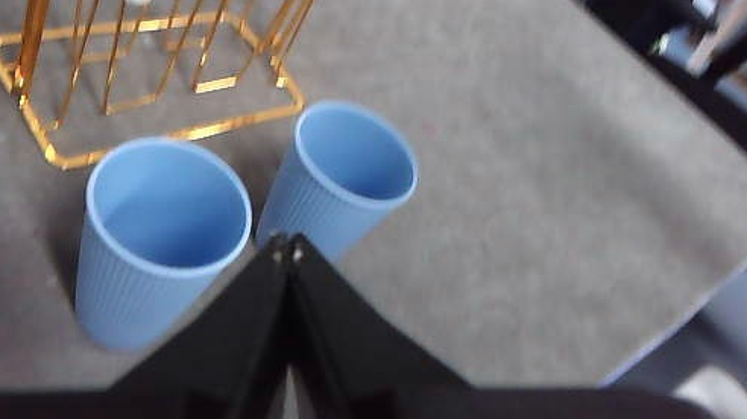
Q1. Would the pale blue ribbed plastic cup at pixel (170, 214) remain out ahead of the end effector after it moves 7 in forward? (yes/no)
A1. yes

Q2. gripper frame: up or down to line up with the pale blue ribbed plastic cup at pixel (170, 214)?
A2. down

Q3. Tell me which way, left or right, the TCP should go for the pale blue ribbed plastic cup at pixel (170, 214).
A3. left

